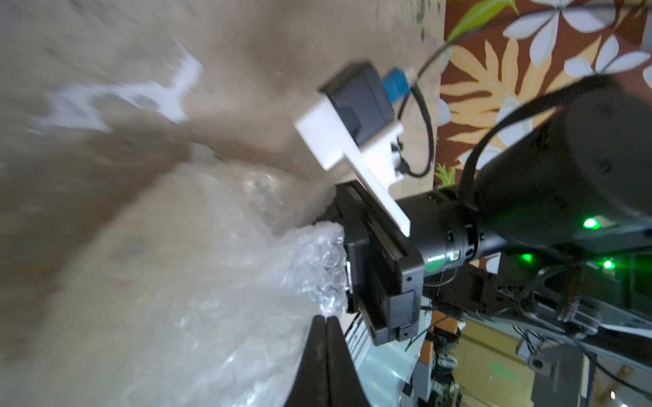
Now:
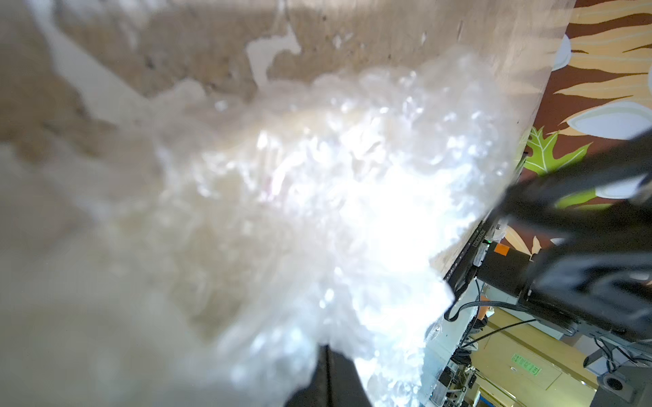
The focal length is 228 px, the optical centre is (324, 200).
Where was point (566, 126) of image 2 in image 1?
[459, 163]
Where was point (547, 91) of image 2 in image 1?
[441, 139]
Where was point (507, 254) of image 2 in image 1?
hidden
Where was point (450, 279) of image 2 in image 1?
hidden
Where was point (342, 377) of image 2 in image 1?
on the gripper
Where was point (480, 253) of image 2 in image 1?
hidden
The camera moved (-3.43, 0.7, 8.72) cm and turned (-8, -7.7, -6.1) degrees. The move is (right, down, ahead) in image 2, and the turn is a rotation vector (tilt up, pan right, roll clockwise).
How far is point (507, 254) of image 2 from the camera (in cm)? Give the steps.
Same point in image 1: hidden, so can't triangulate
Depth by eye ≈ 33.6 cm
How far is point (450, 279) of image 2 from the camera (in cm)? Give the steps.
Same point in image 1: hidden, so can't triangulate
Depth by eye ≈ 30.9 cm
